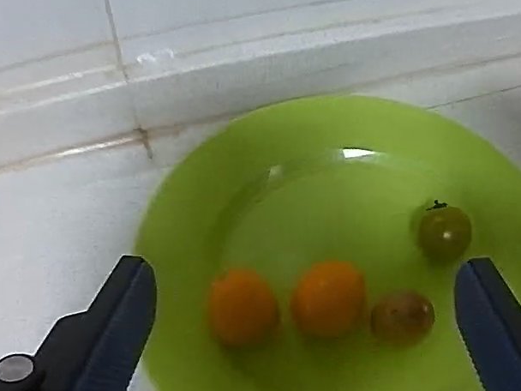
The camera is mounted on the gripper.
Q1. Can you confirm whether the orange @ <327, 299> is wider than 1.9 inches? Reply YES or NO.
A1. NO

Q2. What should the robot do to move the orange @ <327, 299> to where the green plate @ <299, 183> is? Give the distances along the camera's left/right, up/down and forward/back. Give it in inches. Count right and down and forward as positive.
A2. -0.5, -1.7, 2.7

